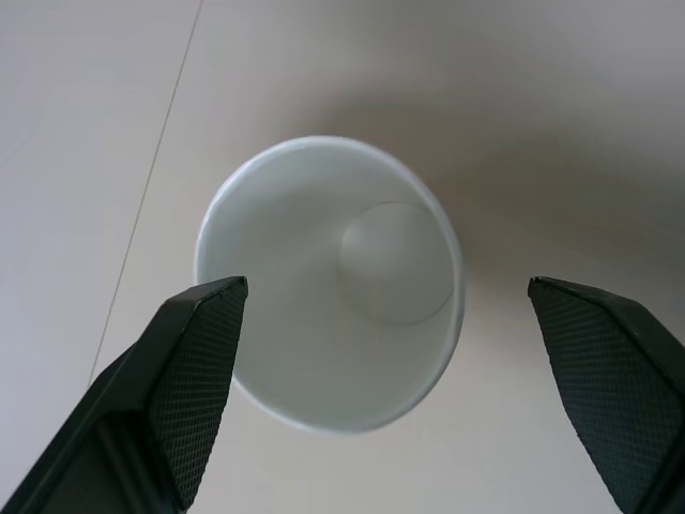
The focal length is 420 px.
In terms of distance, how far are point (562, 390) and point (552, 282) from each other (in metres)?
0.02

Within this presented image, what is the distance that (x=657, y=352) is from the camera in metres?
0.06

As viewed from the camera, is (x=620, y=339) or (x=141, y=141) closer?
(x=620, y=339)

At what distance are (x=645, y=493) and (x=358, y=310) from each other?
137 millimetres

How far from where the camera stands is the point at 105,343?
29.8 centimetres

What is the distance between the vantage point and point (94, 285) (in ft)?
0.98

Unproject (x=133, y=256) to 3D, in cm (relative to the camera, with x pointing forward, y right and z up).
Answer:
(27.9, -13.9, 0.2)

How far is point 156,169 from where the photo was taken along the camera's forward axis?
264 millimetres

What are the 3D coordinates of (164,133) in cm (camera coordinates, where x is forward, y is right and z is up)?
(25.9, -11.0, 7.8)

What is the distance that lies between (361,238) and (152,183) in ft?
0.50

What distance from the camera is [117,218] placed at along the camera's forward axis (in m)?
0.28

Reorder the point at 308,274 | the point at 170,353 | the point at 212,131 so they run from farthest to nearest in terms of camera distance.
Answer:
the point at 212,131, the point at 308,274, the point at 170,353

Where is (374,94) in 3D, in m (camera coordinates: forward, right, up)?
(0.196, 0.015, 0.077)

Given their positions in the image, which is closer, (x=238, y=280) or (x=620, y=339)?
(x=620, y=339)

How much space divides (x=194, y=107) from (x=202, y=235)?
0.16 m

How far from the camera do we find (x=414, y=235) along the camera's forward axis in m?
0.18

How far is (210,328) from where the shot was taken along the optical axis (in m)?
0.08

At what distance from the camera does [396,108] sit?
192 millimetres

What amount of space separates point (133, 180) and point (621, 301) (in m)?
0.28

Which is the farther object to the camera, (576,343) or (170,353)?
(576,343)

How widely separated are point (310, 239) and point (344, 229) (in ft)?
0.08

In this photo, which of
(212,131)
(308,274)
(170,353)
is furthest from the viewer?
(212,131)

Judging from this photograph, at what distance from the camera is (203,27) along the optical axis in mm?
240
